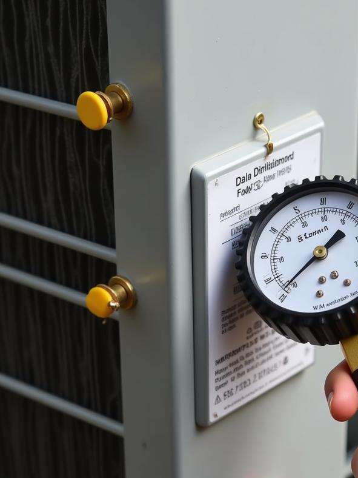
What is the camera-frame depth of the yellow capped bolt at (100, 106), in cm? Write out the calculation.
Opposite edges: (77, 115), (131, 98)
Real size across the view ≈ 2.5 cm
Size in pixels = √((131 - 77)² + (115 - 98)²) = 57 px
Focal length ≈ 1460 px
Depth = focal length · real size / size in pixels = 1460 · 2.5 / 57 = 64.0 cm
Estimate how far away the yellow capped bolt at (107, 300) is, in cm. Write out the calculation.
Opposite edges: (88, 310), (133, 286)
Real size across the view ≈ 2.3 cm
Size in pixels = √((133 - 88)² + (310 - 286)²) = 51 px
Depth = focal length · real size / size in pixels = 1460 · 2.3 / 51 = 65.8 cm
